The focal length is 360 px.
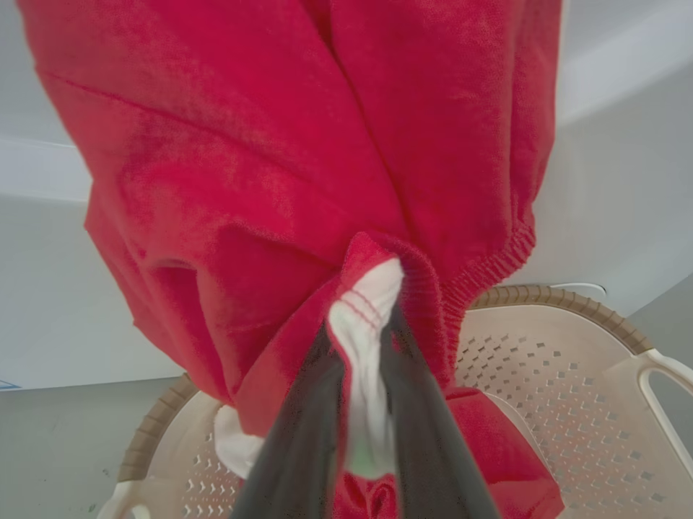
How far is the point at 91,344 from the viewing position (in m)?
0.229

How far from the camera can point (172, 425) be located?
18.3cm

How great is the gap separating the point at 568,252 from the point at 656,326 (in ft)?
0.862

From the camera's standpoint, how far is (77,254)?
15.0 cm

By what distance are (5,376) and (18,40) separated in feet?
0.894

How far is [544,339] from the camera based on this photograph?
231 millimetres

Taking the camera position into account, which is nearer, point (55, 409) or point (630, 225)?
point (630, 225)

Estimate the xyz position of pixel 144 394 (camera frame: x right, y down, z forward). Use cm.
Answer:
(-17.4, 11.7, 31.5)

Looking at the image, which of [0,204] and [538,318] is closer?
[0,204]

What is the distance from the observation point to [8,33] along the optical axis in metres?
0.094

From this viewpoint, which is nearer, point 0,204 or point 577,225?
point 0,204

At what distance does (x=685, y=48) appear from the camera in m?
0.100

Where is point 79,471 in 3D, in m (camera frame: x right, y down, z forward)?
(-0.211, 0.168, 0.284)

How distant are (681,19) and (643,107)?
0.088 ft

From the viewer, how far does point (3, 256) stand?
0.145m

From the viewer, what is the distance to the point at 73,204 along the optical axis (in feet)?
0.427

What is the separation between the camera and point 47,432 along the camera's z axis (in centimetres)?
29.7

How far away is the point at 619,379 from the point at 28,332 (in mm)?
347

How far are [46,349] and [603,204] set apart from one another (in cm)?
32.8

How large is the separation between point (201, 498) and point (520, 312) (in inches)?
8.56

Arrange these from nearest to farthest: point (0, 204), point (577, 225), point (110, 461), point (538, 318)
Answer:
point (0, 204), point (577, 225), point (538, 318), point (110, 461)

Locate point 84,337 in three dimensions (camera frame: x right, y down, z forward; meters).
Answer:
(-0.158, 0.047, 0.218)

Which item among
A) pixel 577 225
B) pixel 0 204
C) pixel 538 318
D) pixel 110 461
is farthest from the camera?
pixel 110 461
